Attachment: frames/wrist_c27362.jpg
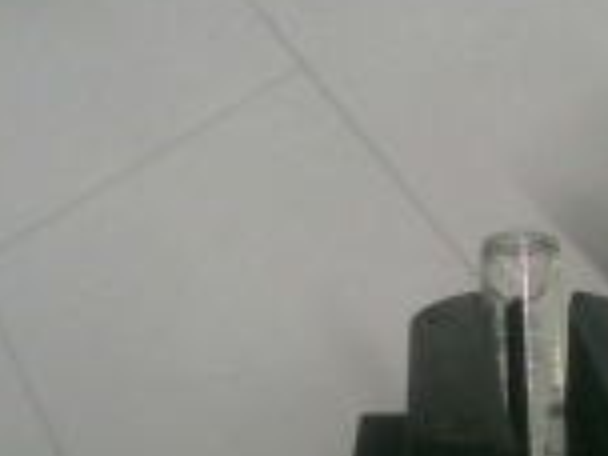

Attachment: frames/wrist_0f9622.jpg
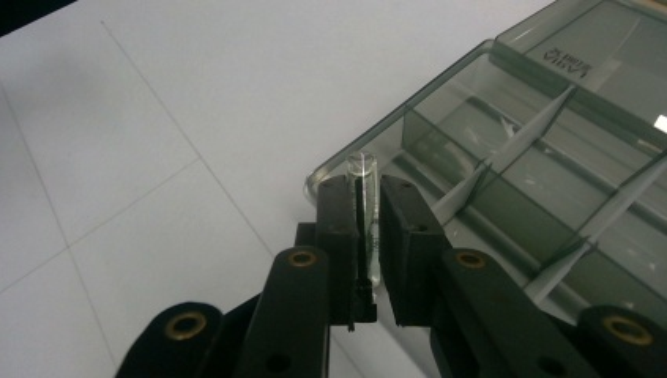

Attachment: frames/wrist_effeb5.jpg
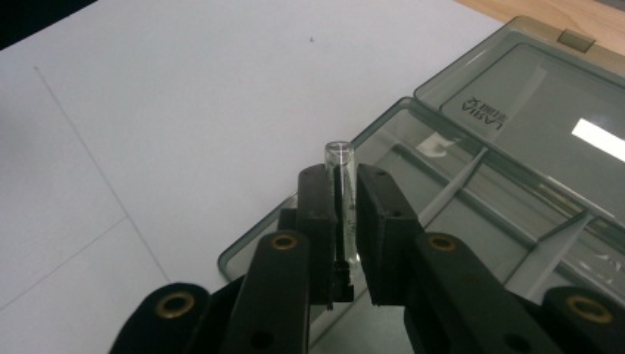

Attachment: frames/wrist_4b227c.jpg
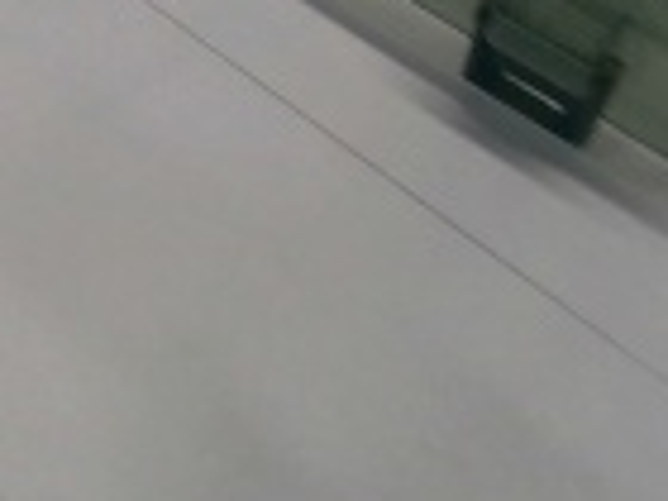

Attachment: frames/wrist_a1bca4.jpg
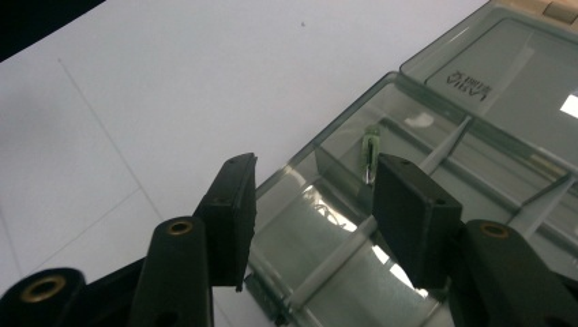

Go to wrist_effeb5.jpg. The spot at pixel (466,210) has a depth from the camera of 7.0 inches.
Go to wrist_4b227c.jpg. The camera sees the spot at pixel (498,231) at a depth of 7.9 inches.
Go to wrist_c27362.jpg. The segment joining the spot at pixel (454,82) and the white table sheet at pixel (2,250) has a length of 4.5 inches.
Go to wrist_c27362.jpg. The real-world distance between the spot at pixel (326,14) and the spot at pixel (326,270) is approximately 3.0 inches.
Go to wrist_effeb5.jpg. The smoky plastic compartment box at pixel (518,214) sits 6.9 inches from the camera.
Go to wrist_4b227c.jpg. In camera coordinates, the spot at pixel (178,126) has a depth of 8.3 inches.
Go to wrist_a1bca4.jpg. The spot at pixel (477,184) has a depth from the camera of 6.7 inches.
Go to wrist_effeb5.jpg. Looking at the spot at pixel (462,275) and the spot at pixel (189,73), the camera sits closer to the spot at pixel (462,275).
